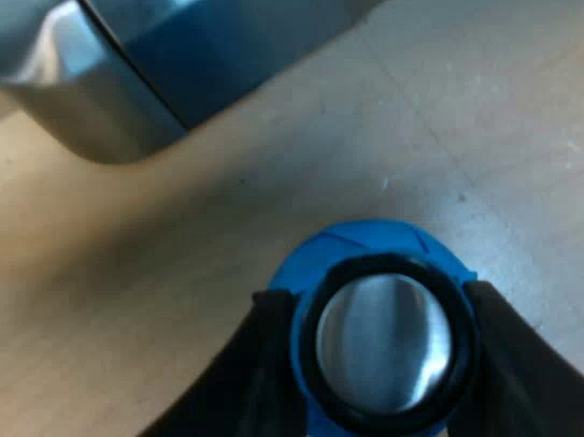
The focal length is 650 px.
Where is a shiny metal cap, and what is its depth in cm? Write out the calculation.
Pixel: (383, 337)
Edges: (384, 274), (384, 413)
Span in the image = 413 - 274 = 139 px
True span ≈ 1.8 cm
Distance = focal length · true span / span in the image = 650 · 1.8 / 139 = 8.4 cm
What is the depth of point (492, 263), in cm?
16.3
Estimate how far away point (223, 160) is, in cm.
16.1
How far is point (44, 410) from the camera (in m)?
0.15
